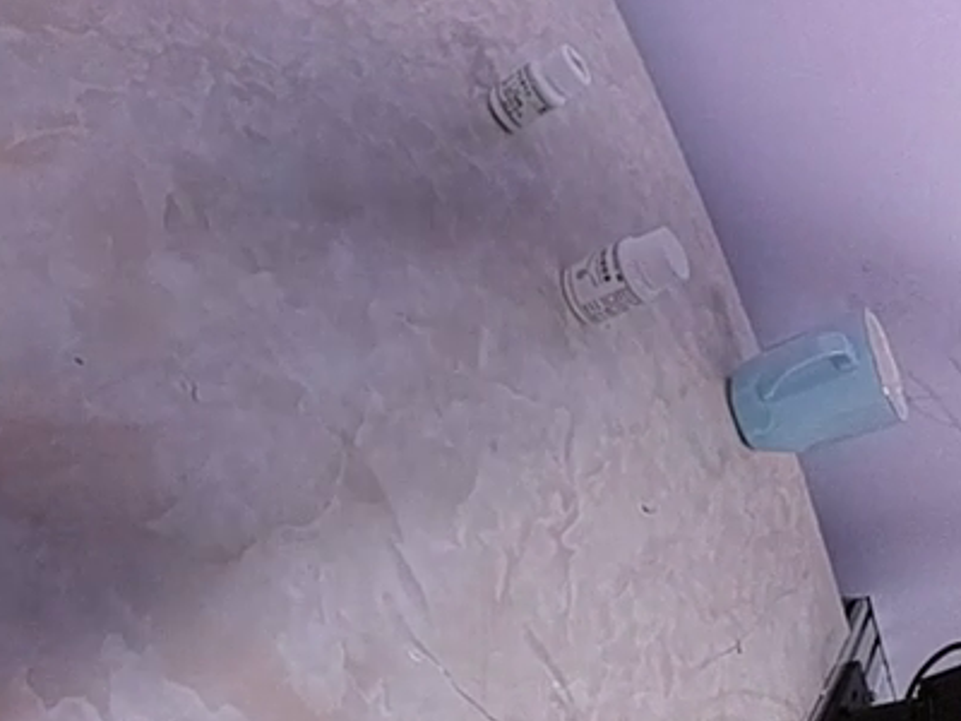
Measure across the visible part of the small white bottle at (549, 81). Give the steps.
Physical span ≈ 5.4 cm
Opposite edges: (494, 112), (582, 63)
Apparent span = sqrt((582 - 494)^2 + (112 - 63)^2) = 101 px
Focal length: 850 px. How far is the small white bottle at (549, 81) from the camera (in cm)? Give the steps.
Distance from the camera = focal length * physical span / apparent span = 850 * 5.4 / 101 = 45.4 cm
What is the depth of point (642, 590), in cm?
39.9
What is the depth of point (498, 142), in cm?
43.3
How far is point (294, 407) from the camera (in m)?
0.265
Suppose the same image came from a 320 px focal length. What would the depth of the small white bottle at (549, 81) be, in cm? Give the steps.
Distance from the camera = focal length * physical span / apparent span = 320 * 5.4 / 101 = 17.1 cm
